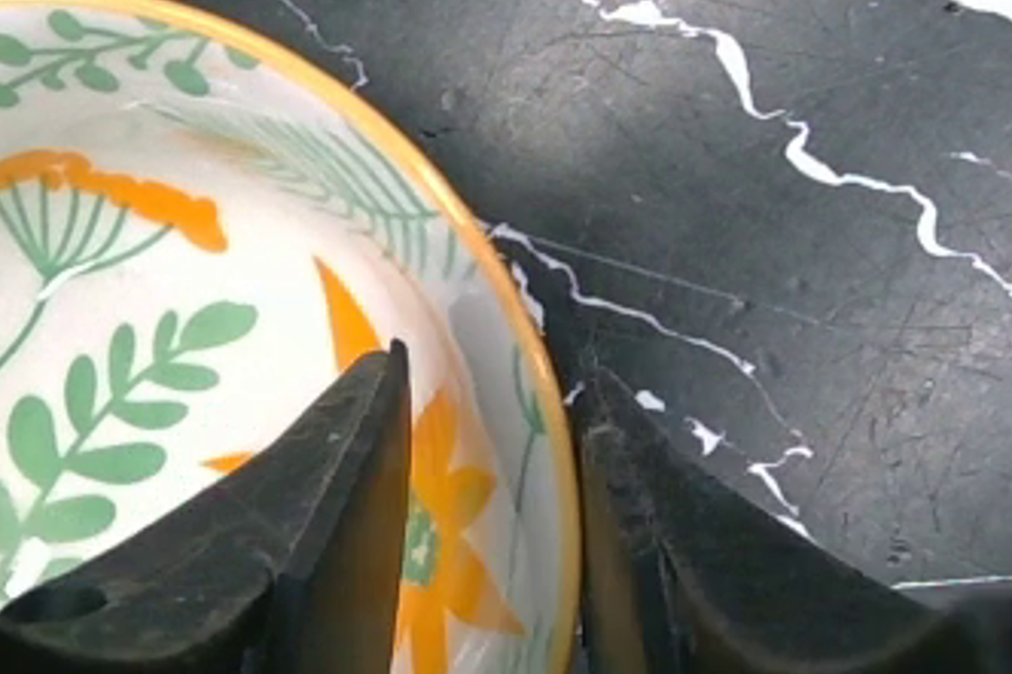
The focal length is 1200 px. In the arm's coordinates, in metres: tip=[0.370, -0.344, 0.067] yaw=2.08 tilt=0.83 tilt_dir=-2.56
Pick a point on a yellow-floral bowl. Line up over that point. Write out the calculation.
Yellow-floral bowl: pixel (4, 260)
Going straight down, the gripper lands at: (484, 392)
Error right in the image ≈ -0.070 m
Error up in the image ≈ 0.015 m
Image right, in the arm's axes = (cos(yaw), sin(yaw)) = (cos(2.08), sin(2.08)) = (-0.487, 0.873)
Image up, in the arm's axes = (-sin(yaw), cos(yaw)) = (-0.873, -0.487)
Move = error right × image right + error up × image up = -0.070 × (-0.487, 0.873) + 0.015 × (-0.873, -0.487) = (0.021, -0.068) m
Goal = tip + move = (0.370, -0.344) + (0.021, -0.068) = (0.391, -0.412) m
Length of the move = √(0.021² + (-0.068)²) = 0.071 m
Lined up to begin with (within 0.02 m)? 0.071 ≥ 0.02, so no
